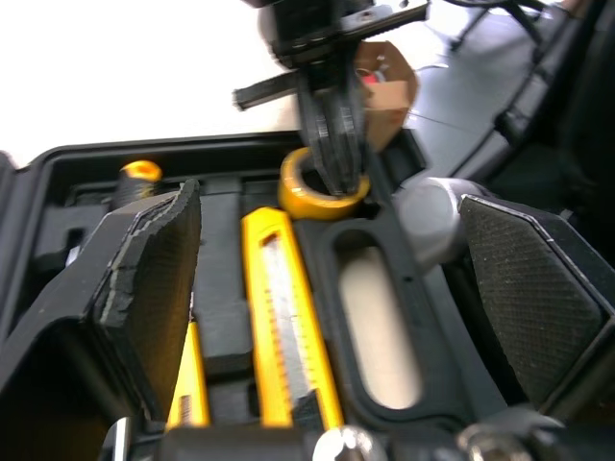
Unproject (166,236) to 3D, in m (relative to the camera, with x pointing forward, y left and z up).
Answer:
(0.070, 0.026, -0.001)

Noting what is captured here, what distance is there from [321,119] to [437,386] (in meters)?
0.147

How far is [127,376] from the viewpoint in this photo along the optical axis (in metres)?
0.060

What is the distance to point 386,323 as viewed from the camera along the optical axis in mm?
202

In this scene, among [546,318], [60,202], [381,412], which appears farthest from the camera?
[60,202]

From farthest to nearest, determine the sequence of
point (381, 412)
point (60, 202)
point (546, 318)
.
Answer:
point (60, 202) > point (381, 412) > point (546, 318)

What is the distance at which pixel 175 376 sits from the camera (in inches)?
2.93

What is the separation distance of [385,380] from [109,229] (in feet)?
0.513

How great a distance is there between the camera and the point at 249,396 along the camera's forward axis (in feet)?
0.582

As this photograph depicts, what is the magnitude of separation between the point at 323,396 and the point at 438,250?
192mm

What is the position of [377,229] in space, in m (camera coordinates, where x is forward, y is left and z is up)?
(0.221, -0.040, 0.000)

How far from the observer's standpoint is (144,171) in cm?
24.0

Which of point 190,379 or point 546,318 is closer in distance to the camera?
point 546,318

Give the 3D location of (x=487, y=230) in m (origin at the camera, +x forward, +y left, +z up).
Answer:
(0.086, -0.041, 0.000)

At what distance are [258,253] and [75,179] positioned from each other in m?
0.134

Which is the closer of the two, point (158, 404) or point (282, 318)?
point (158, 404)

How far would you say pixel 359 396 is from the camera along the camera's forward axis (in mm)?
166

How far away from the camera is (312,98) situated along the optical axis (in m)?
0.207

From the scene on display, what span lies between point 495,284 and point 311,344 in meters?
0.121

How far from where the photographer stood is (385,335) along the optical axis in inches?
7.79

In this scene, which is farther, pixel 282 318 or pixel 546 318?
pixel 282 318

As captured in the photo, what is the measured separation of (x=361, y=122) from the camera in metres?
0.206

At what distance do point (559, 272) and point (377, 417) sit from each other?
12.6cm
